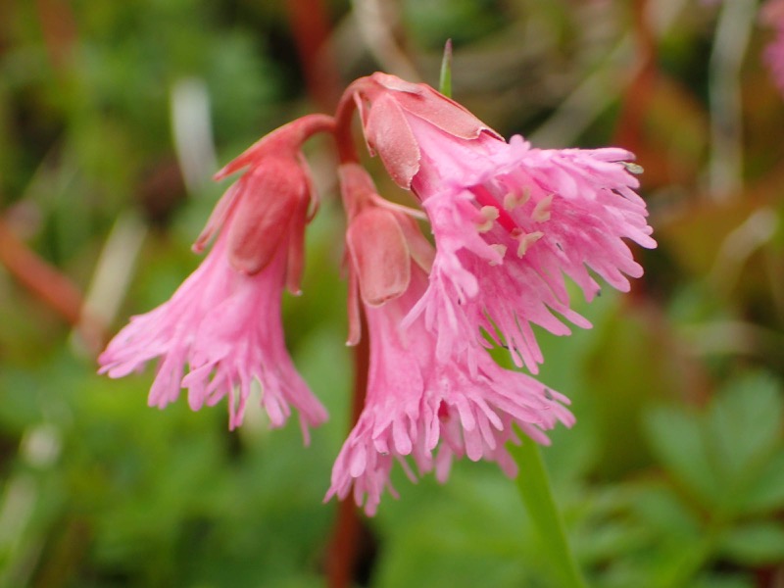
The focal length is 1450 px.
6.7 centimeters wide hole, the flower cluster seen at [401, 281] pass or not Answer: yes
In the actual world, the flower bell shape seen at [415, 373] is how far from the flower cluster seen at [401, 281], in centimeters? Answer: 0.5
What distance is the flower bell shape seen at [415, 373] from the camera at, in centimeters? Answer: 7.7
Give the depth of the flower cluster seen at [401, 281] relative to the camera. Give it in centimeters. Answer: 7.9
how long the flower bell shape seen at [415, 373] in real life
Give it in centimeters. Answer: 1.7
